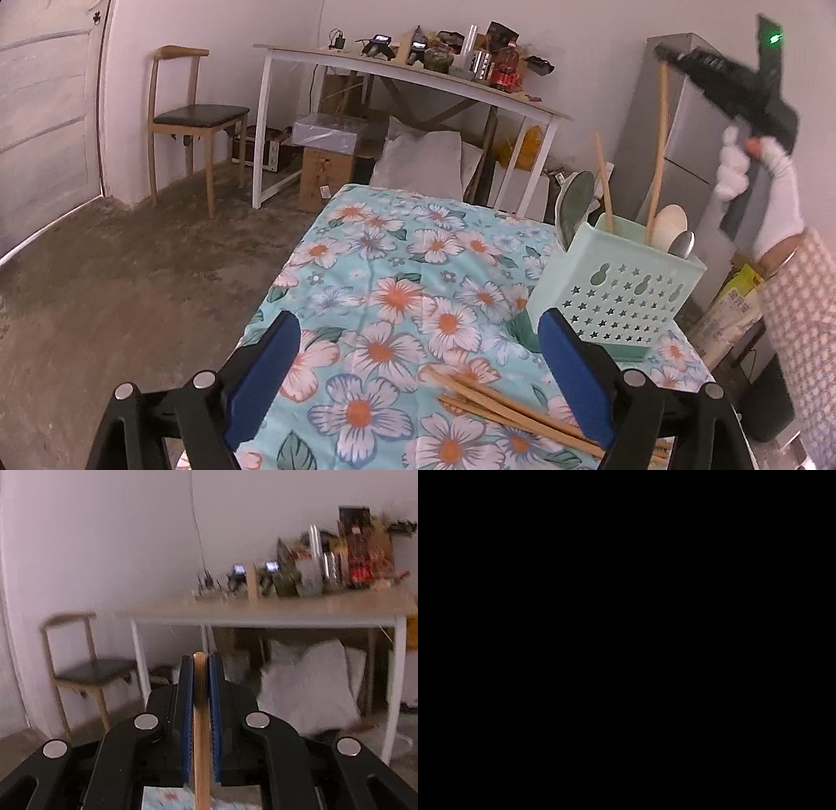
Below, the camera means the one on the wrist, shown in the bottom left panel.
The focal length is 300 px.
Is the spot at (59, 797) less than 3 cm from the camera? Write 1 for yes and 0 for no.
0
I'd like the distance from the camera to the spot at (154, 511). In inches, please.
Roughly 83.9 in.
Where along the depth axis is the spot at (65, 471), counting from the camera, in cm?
Roughly 149.7 cm.
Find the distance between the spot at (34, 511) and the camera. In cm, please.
Roughly 139.0 cm.
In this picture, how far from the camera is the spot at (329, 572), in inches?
Roughly 46.8 in.
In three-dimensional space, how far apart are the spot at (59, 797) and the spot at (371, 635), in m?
Roughly 1.649 m.
